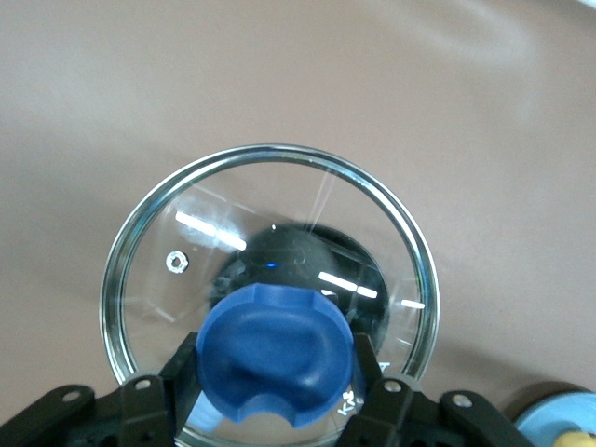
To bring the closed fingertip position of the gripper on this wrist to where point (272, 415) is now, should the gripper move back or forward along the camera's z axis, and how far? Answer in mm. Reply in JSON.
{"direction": "forward", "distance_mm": 41}

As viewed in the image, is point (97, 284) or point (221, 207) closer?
point (221, 207)

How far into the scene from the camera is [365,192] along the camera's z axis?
18.6cm

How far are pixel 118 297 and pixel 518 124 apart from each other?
45.6 centimetres

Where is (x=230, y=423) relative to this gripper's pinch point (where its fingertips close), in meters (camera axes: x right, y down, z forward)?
(-0.030, 0.050, 0.041)

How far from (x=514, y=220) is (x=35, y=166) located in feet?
1.80

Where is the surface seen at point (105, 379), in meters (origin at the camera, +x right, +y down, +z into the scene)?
(-0.222, 0.173, 0.406)

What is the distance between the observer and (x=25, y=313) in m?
0.39

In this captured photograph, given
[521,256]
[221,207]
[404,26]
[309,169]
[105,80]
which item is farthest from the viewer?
[521,256]

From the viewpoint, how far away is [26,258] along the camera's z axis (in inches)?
15.25

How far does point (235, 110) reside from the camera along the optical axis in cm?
39.5

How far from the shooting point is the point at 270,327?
132 millimetres

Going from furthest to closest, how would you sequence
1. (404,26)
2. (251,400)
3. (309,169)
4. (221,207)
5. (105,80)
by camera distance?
(404,26) > (105,80) > (309,169) > (221,207) > (251,400)

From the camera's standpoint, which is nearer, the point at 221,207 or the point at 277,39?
the point at 221,207

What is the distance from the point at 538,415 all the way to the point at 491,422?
0.45 m

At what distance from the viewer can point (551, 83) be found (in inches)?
16.75

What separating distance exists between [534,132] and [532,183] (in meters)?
0.06

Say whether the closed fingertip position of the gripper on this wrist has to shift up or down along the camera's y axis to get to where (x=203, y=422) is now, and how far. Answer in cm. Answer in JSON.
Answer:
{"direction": "down", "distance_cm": 4.7}

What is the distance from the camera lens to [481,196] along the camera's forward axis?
0.43m

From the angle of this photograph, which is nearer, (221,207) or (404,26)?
(221,207)

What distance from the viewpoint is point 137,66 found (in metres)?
0.38

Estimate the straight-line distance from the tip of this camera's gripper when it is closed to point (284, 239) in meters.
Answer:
0.07

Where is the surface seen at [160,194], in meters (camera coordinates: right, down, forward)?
(-0.068, -0.016, 0.174)

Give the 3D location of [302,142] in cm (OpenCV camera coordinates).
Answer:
(0.1, -9.6, 40.4)

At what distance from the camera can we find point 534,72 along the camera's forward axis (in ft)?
1.39

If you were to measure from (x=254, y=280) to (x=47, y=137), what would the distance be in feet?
1.08

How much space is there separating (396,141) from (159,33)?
283 millimetres
